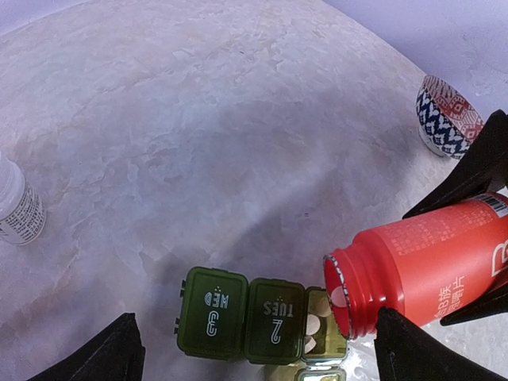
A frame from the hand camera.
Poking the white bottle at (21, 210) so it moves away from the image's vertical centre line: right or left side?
Right
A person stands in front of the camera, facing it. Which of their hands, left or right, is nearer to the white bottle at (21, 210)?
Right
